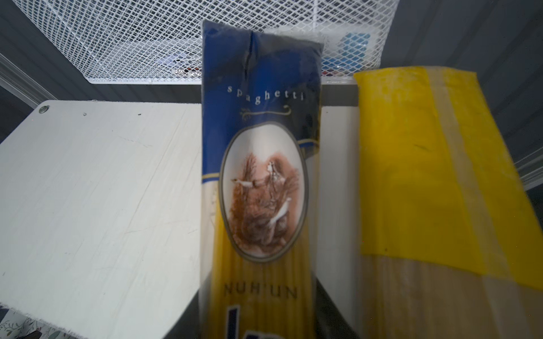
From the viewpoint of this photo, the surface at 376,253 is 9.7 cm away.
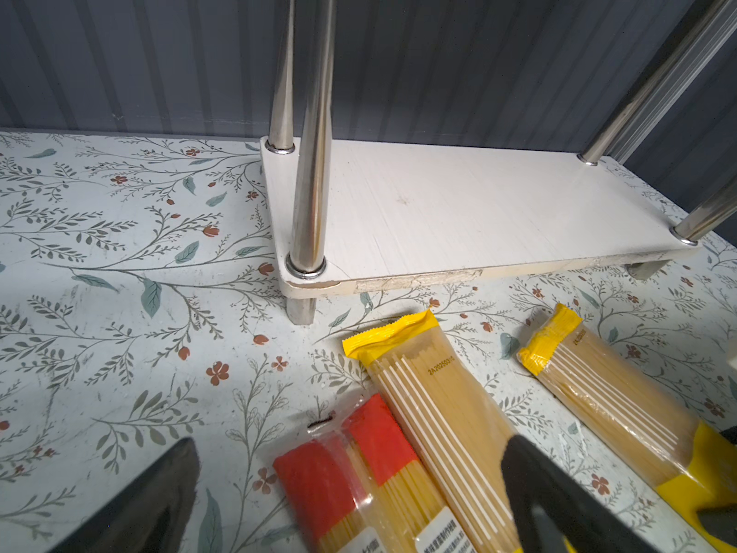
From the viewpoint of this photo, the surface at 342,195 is 29.5 cm away.
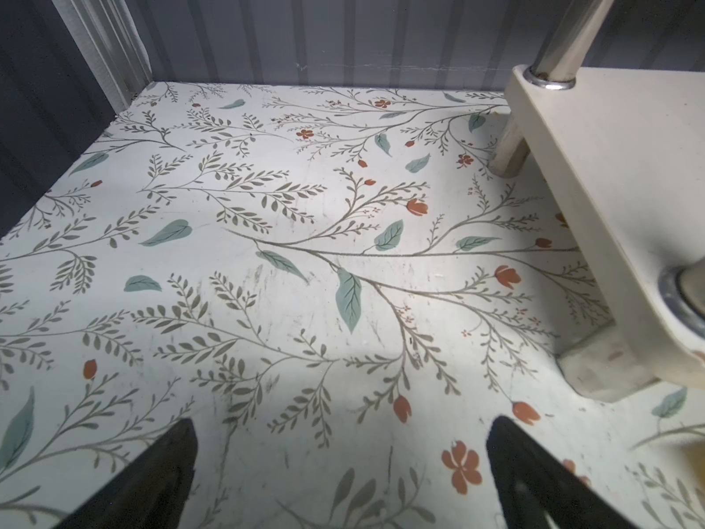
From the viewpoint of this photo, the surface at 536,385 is 14.9 cm away.
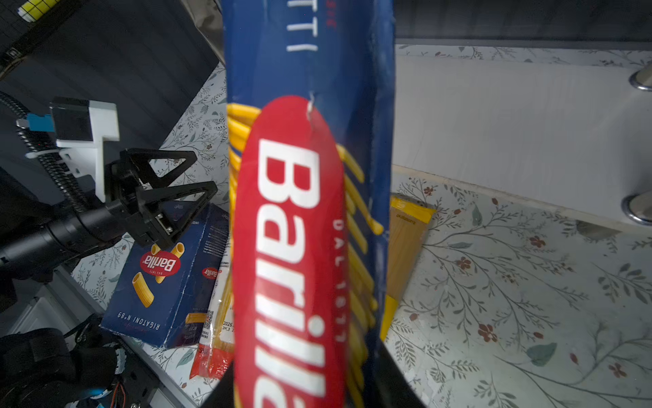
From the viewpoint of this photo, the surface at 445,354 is 27.1 cm away.
